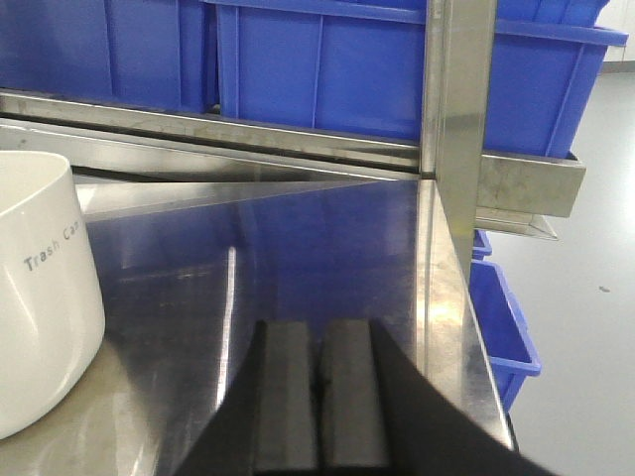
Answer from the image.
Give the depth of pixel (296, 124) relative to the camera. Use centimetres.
60.2
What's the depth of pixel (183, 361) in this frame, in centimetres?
27.8
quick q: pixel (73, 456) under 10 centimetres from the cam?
nope
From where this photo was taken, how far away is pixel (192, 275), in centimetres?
36.1
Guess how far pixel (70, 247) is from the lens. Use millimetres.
258
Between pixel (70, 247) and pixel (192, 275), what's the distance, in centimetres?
11.3
